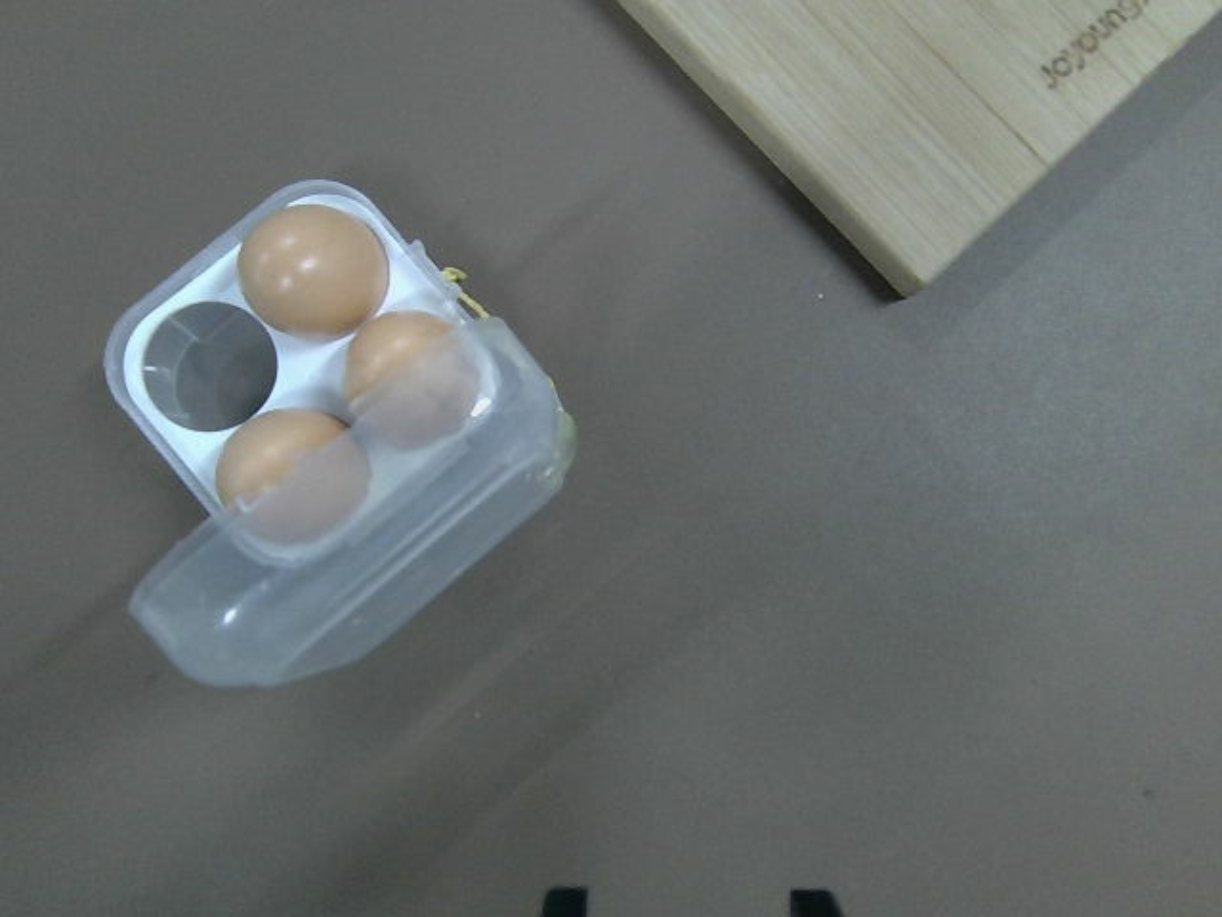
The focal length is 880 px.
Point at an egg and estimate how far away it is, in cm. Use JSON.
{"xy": [312, 262], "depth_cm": 26.3}
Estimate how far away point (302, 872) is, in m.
0.303
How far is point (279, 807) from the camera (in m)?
0.305
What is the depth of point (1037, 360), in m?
0.323
